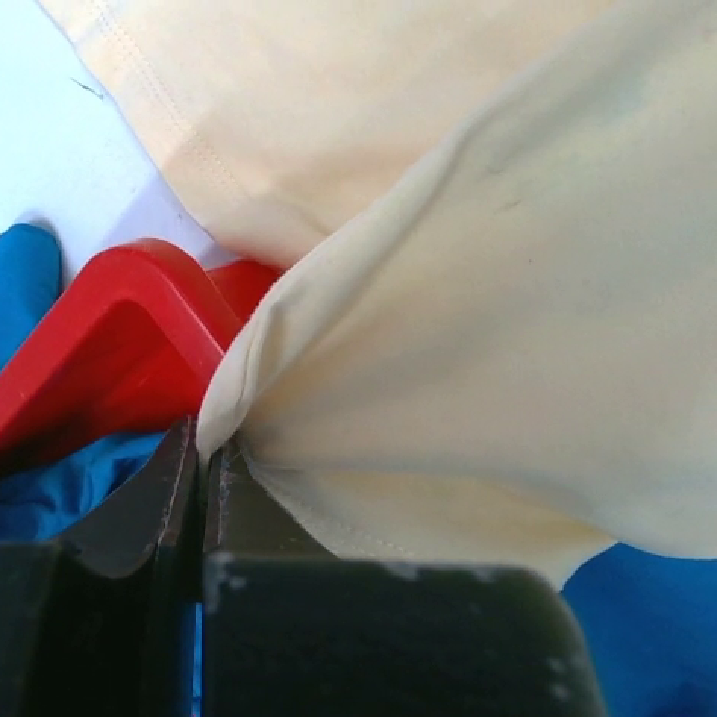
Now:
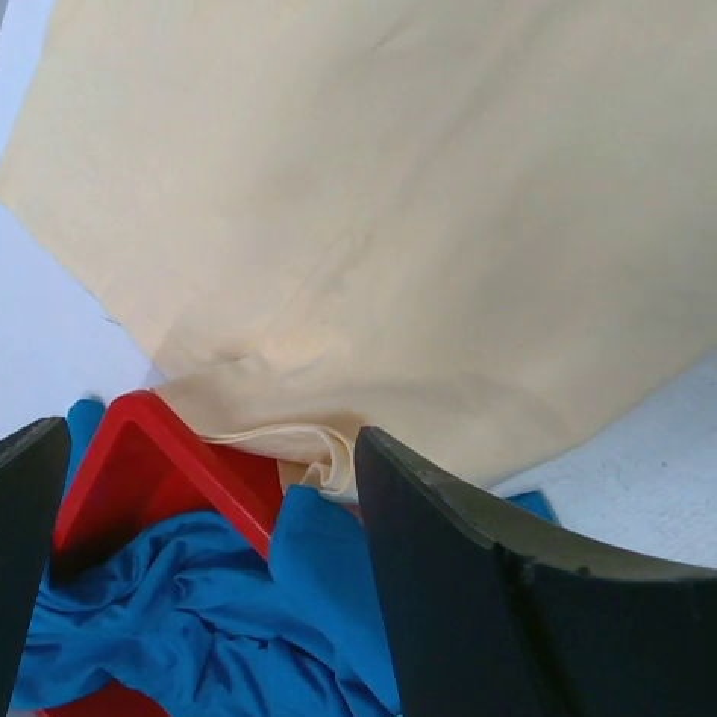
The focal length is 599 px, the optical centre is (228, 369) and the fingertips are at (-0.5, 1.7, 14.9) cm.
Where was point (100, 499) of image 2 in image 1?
[43, 403]
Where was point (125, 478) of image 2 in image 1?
[86, 371]
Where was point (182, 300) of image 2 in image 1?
[239, 69]
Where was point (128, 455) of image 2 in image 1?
[105, 346]
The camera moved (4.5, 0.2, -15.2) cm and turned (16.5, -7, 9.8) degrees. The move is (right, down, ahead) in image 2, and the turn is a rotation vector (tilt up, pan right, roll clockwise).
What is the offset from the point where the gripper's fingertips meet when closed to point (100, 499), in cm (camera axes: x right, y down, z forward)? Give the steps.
In image 1: (43, 403)
Lens distortion: small
With the camera's turn undone = (43, 403) rotated by (-16.5, 7, -9.8) degrees = (135, 606)
Parallax in y = 606 - 499 = 107 px
Pixels from centre = 606 - 369 = 237 px
Depth = (focal length * move down - pixels from centre * move ahead) / parallax = (599 * 0.2 - 237 * (-15.2)) / 107 = (119.8 - (-3602.4)) / 107 = 3722.2 / 107 = 34.8 cm
Right of the camera = (x - centre x) * depth / focal length = (100 - 228) * 34.8 / 599 = -7.4 cm
Down from the camera = (y - centre y) * depth / focal length = (499 - 369) * 34.8 / 599 = 7.6 cm
Offset = (right, down, depth) - fingertips = (-7.4, 7.6, 34.8) - (-0.5, 1.7, 14.9) = (-6.9, 5.9, 19.9) cm
If I closed now, would that point be between the fingertips? no
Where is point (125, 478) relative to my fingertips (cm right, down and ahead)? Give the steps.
In image 1: (86, 371)
Lens distortion: small
With the camera's turn undone = (86, 371) rotated by (-16.5, 7, -9.8) degrees = (174, 565)
Parallax in y = 565 - 478 = 87 px
Pixels from centre = 565 - 369 = 196 px
Depth = (focal length * move down - pixels from centre * move ahead) / parallax = (599 * 0.2 - 196 * (-15.2)) / 87 = (119.8 - (-2979.2)) / 87 = 3099 / 87 = 35.6 cm
Right of the camera = (x - centre x) * depth / focal length = (125 - 228) * 35.6 / 599 = -6.1 cm
Down from the camera = (y - centre y) * depth / focal length = (478 - 369) * 35.6 / 599 = 6.5 cm
Offset = (right, down, depth) - fingertips = (-6.1, 6.5, 35.6) - (-0.5, 1.7, 14.9) = (-5.6, 4.8, 20.7) cm
If I closed now, would that point be between the fingertips? no
